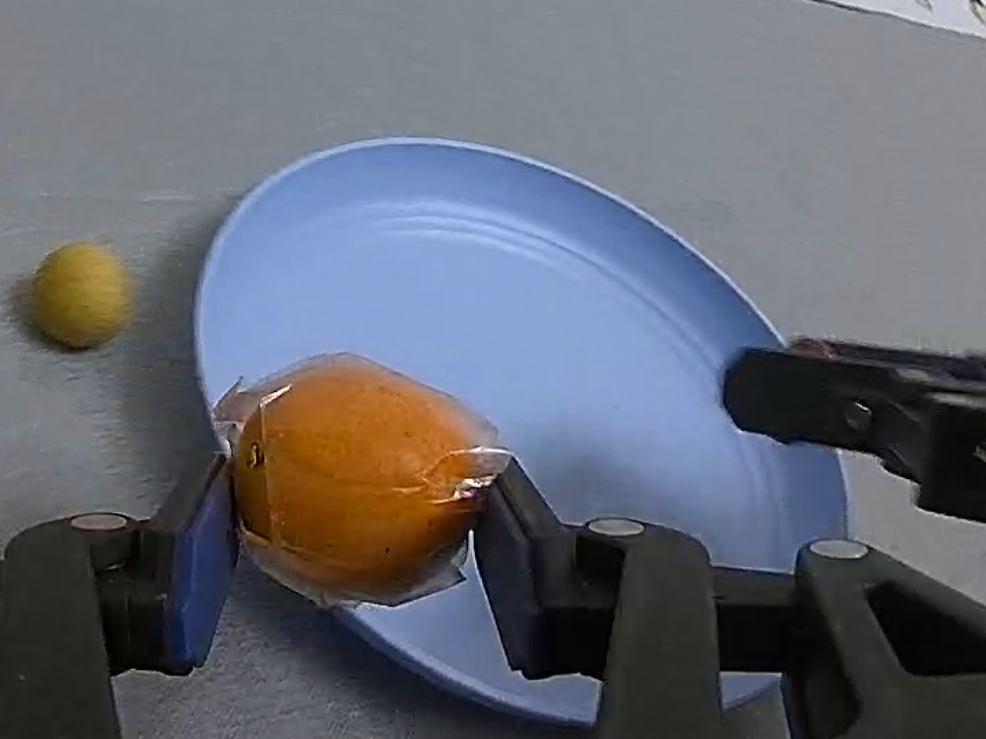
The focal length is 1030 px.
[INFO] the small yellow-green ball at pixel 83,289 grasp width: 2.6 cm.
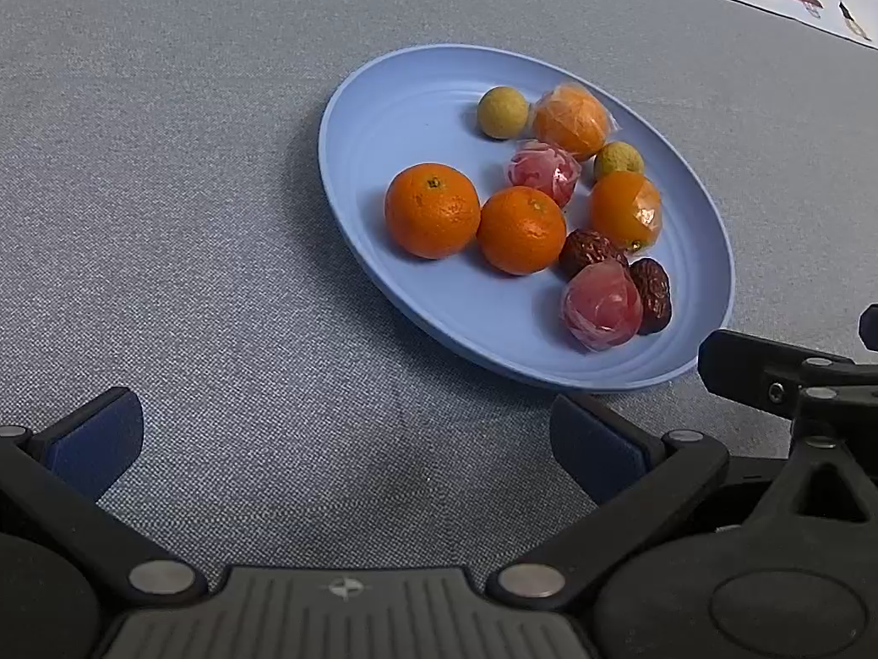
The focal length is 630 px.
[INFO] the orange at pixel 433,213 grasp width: 3.7 cm.
